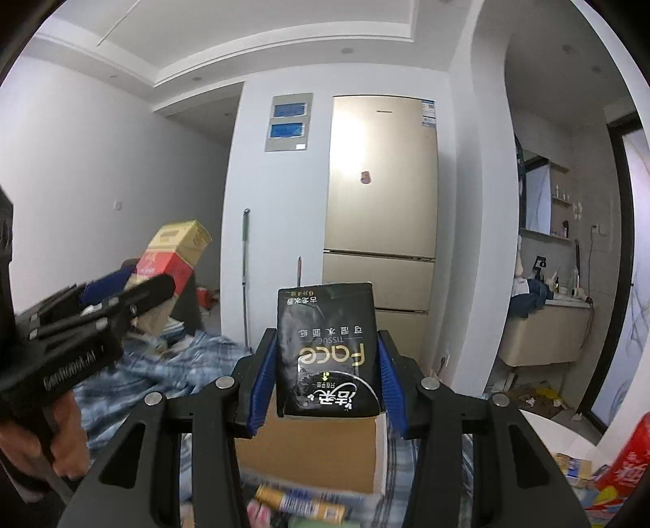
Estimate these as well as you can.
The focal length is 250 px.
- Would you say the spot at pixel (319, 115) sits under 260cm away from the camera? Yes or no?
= yes
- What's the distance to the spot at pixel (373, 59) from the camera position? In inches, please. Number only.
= 54.4
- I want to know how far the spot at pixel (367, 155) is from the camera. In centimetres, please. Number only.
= 107.0
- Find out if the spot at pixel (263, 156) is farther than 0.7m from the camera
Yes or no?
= yes
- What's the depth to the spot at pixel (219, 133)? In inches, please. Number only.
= 114.1
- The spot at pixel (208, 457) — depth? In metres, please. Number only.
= 0.044
